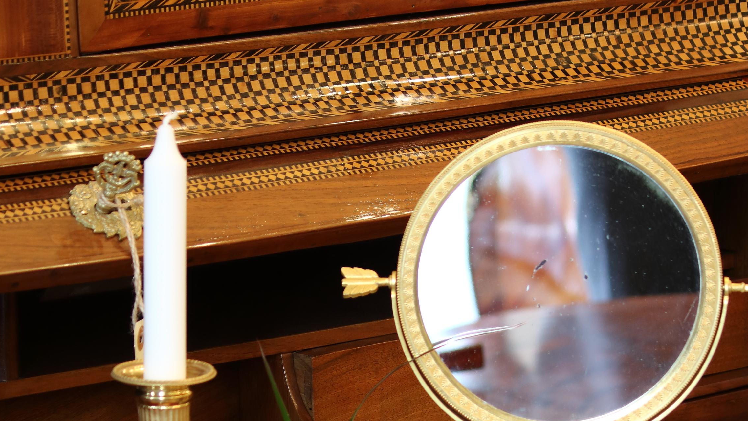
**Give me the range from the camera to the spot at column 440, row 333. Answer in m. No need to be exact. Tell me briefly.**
1.3 m from the camera.

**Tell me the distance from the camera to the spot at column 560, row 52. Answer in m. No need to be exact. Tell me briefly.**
It's roughly 1.5 m from the lens.

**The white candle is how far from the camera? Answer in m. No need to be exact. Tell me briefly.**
Estimated at 1.2 m.

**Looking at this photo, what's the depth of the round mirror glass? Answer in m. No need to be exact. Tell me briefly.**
I'd say 1.3 m.

